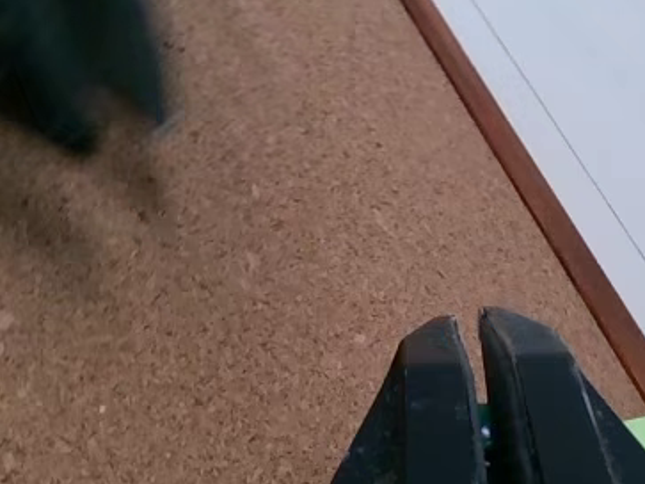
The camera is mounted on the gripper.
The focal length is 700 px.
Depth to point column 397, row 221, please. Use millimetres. Around 225 millimetres.
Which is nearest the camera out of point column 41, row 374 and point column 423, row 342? Should be point column 423, row 342.
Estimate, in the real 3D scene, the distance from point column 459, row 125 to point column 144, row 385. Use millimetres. Around 168 millimetres.
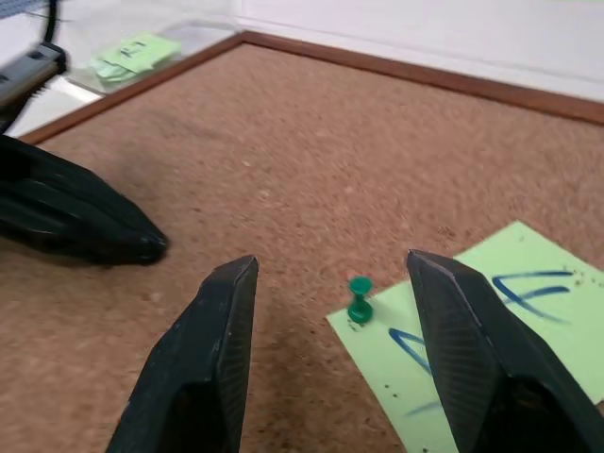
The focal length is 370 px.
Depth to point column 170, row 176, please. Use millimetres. Around 179 millimetres.
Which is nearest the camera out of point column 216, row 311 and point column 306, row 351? Should be point column 216, row 311.
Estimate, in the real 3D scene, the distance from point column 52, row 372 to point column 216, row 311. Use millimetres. Around 77 millimetres.
